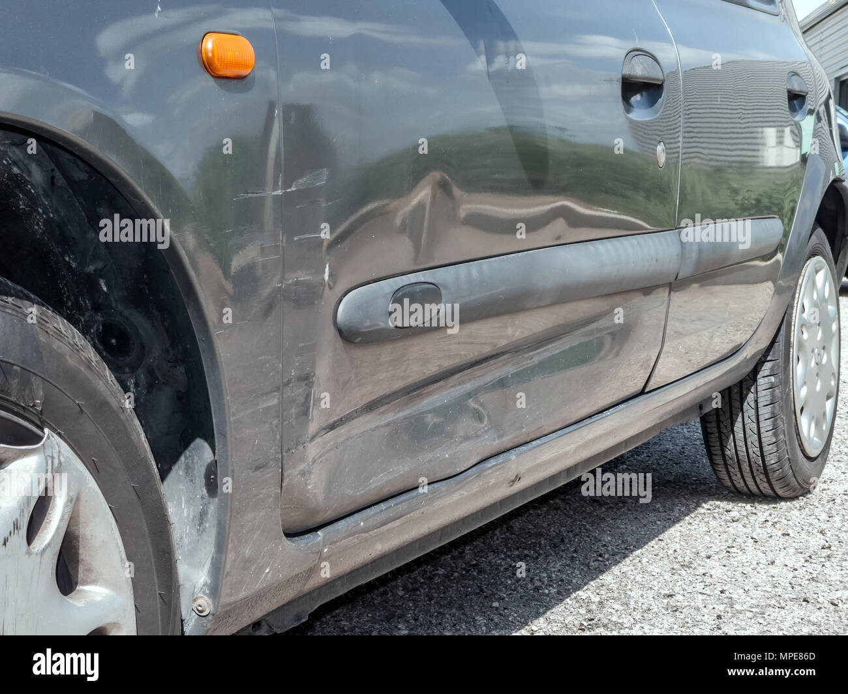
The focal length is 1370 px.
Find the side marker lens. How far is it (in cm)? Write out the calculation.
Location: (226, 55)
Edge pixels: (200, 44), (253, 66)
Size in pixels = √((253 - 200)² + (66 - 44)²) = 57 px
Physical size ≈ 5.8 cm
Distance = focal length × physical size / size in pixels = 1370 × 5.8 / 57 = 139.4 cm
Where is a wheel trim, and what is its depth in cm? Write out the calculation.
Location: (816, 354)
Edge pixels: (813, 456), (817, 256)
Size in pixels = √((817 - 813)² + (456 - 256)²) = 200 px
Physical size ≈ 38.1 cm
Distance = focal length × physical size / size in pixels = 1370 × 38.1 / 200 = 261.0 cm
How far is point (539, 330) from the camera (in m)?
1.79
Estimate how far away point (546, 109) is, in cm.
173.6
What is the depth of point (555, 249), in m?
1.78
